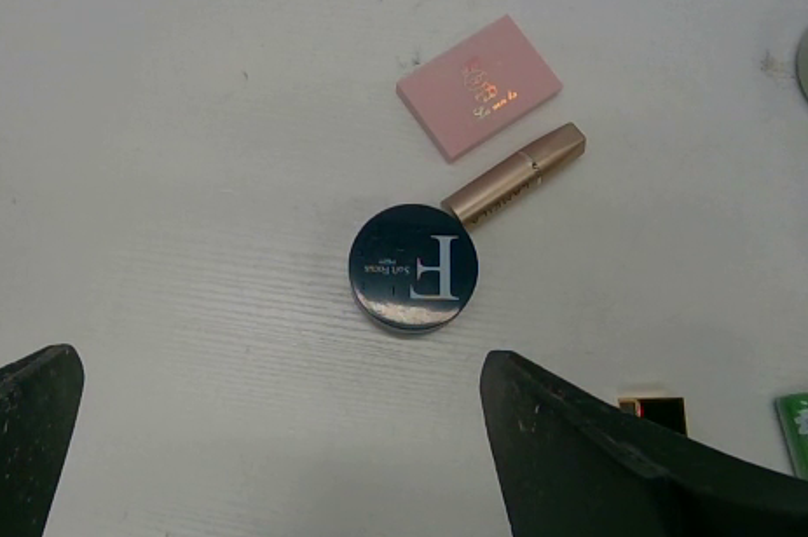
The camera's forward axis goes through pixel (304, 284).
<question>Give three numbers, x, y, z, in centimetres: the position of the compact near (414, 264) relative to the camera, with axes x right, y down, z forward.</question>
<answer>5.3, -1.0, 33.2</answer>
<question>If the gripper had to move its fingertip point to the rose-gold tube, what x, y, z displacement in centimetres along the camera axes (x right, y down, z forward) would that be?</question>
<answer>10.4, -6.7, 19.5</answer>
